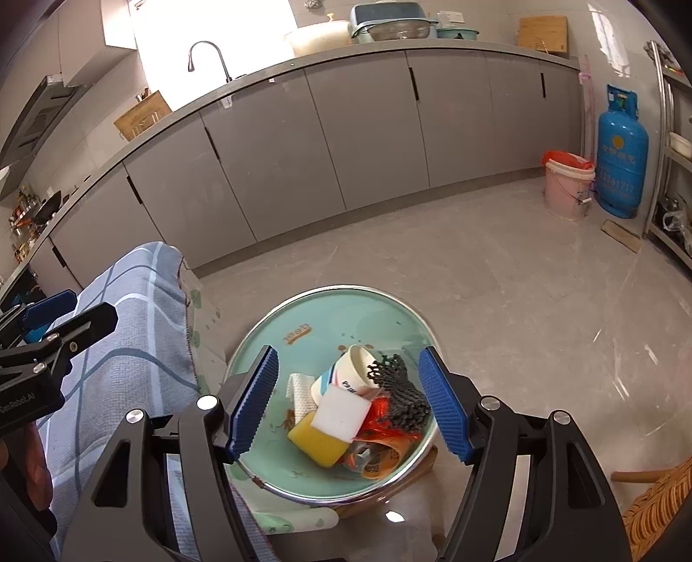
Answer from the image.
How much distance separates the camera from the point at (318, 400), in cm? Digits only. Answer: 32.6
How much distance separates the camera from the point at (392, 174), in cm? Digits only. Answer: 106.2
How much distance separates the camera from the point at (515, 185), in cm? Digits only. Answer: 114.3
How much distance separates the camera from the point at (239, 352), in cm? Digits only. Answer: 26.5
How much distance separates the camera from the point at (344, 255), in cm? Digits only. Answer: 103.9
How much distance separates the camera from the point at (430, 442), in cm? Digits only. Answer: 16.3
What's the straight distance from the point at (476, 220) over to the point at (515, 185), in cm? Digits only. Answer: 45.9
